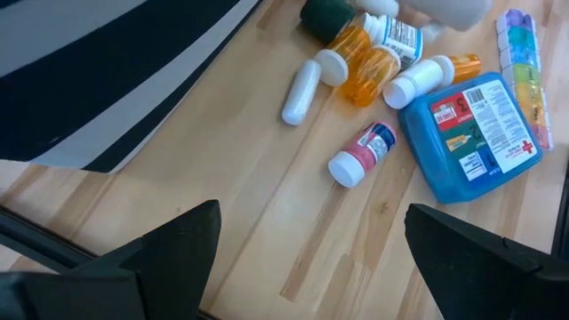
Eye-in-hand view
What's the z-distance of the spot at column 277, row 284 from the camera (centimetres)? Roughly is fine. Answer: 29
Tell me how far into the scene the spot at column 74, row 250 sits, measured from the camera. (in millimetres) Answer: 247
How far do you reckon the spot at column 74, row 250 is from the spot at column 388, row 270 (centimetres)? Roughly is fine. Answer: 31
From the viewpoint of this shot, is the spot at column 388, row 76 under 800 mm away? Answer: Yes.
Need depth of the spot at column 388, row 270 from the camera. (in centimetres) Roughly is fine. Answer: 33
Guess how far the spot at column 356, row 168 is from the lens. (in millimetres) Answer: 303
